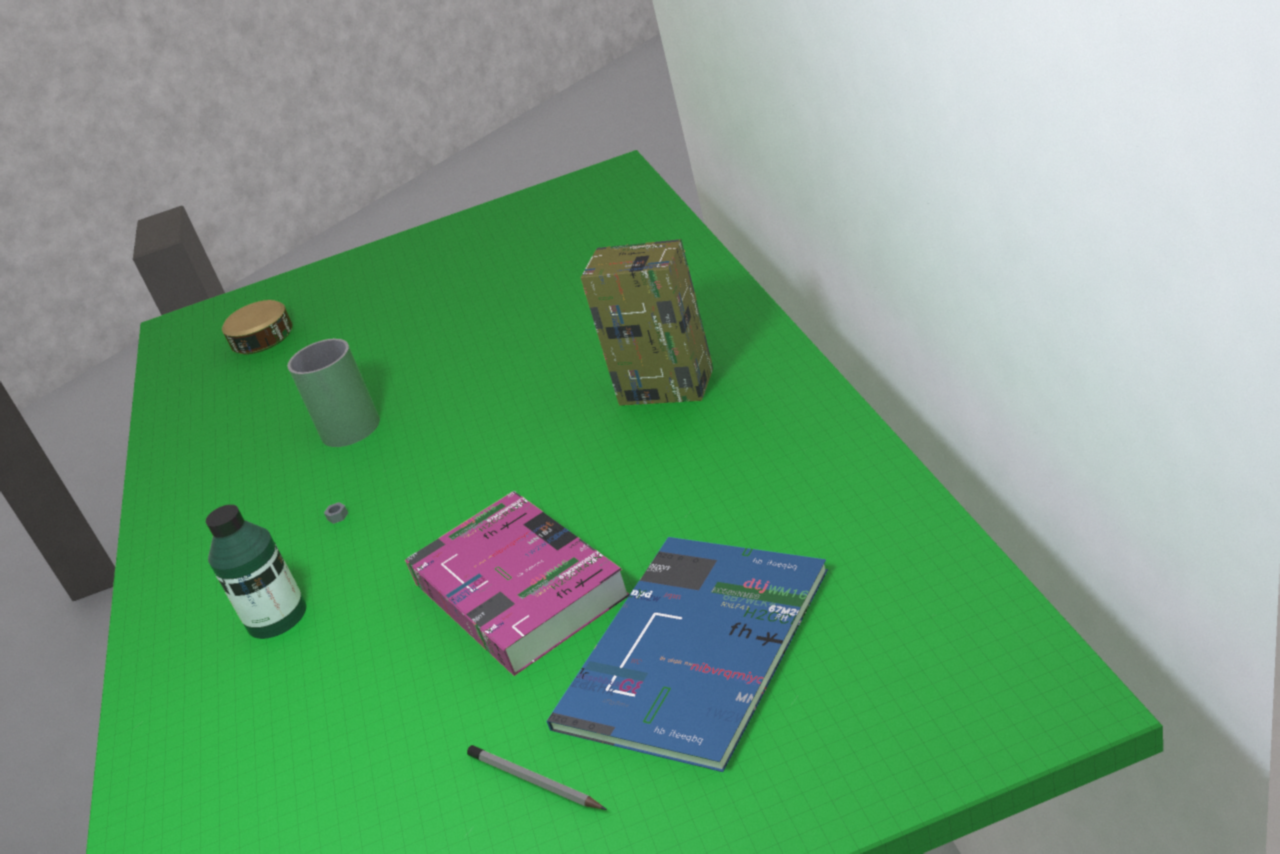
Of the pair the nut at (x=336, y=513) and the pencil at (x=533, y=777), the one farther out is the nut.
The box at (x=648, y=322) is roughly 0.10m across.
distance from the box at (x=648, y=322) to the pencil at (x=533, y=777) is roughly 0.50m
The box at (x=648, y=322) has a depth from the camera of 1.28m.
